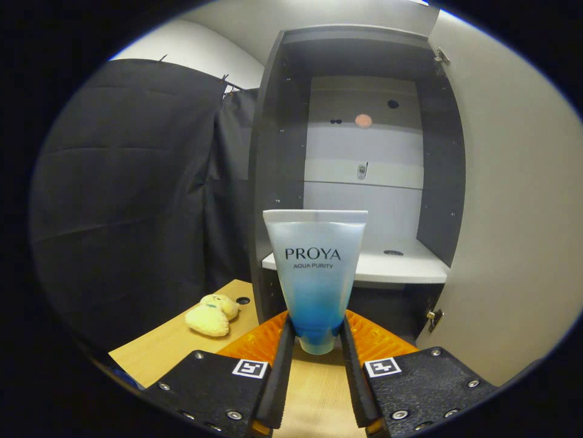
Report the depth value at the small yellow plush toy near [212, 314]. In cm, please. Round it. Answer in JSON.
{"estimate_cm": 45}
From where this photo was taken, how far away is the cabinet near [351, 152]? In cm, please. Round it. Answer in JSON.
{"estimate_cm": 51}
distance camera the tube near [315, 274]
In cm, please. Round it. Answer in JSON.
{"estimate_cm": 9}
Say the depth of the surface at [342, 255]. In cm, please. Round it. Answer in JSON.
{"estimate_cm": 9}
